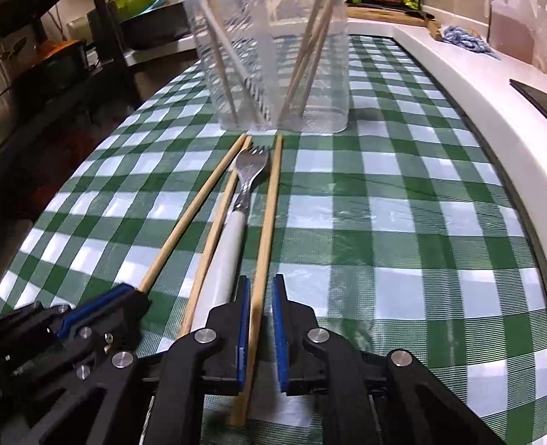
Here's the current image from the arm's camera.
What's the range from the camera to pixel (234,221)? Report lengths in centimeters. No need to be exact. 18 cm.
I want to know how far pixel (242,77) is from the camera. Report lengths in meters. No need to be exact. 0.23 m.
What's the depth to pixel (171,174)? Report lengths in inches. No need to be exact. 9 in.
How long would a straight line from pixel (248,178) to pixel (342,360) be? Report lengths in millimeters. 160 mm.
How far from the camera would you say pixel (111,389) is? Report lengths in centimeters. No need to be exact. 5 cm.
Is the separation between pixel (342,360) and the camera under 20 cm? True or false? True.
